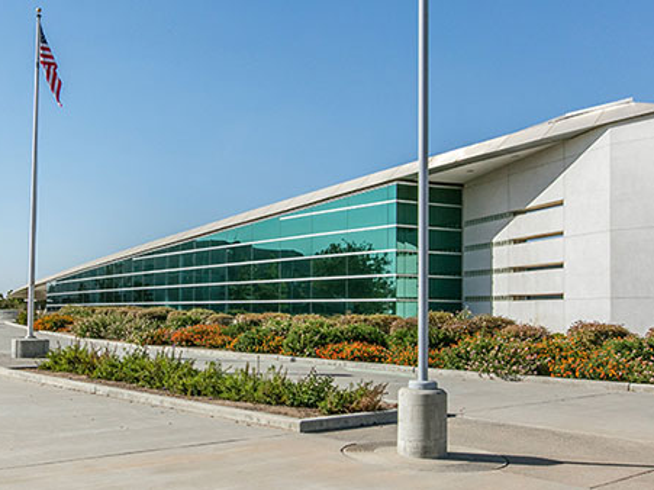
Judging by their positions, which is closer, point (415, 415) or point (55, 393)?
point (415, 415)

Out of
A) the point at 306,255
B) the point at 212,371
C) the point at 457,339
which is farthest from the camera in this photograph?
the point at 306,255

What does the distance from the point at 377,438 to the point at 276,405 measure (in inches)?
96.7

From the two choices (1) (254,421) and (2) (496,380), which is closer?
(1) (254,421)

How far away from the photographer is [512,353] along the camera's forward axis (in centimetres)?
1704

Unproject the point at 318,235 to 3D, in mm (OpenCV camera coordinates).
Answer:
(-414, -439, 34965)

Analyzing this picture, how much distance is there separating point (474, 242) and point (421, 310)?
25191mm

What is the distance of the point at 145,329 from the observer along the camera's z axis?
3050cm

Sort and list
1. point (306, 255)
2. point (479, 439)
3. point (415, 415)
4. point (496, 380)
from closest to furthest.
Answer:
point (415, 415), point (479, 439), point (496, 380), point (306, 255)

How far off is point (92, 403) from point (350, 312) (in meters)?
20.9

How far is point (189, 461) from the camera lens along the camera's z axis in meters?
7.93

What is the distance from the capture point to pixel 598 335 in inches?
762

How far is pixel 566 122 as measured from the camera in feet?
90.2

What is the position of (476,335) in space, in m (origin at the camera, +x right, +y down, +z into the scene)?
(3.84, 2.33, 19.48)

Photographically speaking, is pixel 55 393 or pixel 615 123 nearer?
pixel 55 393

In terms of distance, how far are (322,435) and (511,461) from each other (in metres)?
2.49

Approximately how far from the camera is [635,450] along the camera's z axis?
905 cm

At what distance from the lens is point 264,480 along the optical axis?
23.3 feet

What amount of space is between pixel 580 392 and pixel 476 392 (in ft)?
6.51

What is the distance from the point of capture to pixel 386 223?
31.9 metres

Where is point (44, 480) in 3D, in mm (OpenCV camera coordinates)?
(-2679, 2235, 6956)

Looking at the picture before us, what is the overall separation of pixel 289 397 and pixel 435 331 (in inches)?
371

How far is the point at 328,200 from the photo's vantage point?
34.7 metres
